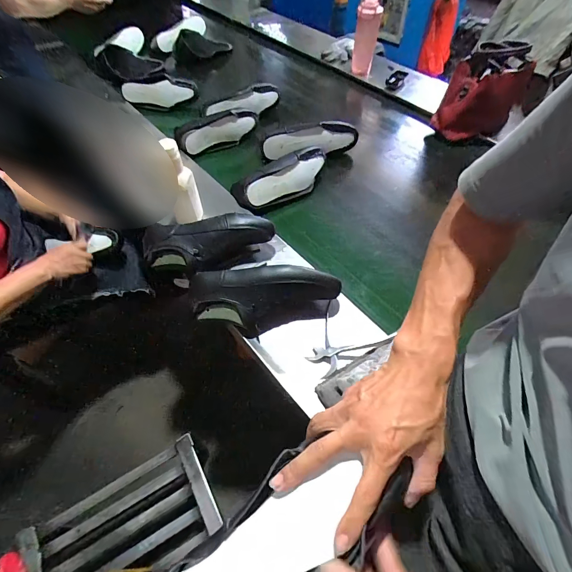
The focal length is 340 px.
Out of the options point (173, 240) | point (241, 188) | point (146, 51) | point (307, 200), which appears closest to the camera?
point (173, 240)

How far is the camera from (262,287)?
2.084ft

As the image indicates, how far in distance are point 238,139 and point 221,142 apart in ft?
0.203

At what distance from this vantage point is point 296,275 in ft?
2.092

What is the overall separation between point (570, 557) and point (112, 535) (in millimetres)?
1006

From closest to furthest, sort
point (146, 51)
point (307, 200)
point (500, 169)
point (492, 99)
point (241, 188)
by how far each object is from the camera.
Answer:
1. point (500, 169)
2. point (241, 188)
3. point (307, 200)
4. point (492, 99)
5. point (146, 51)

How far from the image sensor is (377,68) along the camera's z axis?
1.363 m

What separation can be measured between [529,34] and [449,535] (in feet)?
5.325

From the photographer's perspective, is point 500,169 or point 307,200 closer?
point 500,169

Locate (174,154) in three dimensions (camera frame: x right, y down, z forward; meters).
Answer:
(-0.229, -0.269, 0.686)

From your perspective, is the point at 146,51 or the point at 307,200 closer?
the point at 307,200

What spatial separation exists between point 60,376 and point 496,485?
1367 millimetres

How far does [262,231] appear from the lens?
2.363 ft

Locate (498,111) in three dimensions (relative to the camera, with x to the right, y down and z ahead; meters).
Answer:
(0.676, -0.553, 1.067)

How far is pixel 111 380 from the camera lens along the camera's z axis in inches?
51.61

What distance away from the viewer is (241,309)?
0.641 meters

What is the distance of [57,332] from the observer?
105.6 cm

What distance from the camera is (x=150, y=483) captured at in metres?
0.922

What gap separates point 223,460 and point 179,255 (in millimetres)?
742

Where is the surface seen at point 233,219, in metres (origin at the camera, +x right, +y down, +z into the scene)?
(-0.112, -0.140, 0.710)

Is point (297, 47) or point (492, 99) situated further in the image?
point (297, 47)

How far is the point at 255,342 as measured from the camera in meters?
0.656

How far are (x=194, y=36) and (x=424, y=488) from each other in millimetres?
1866
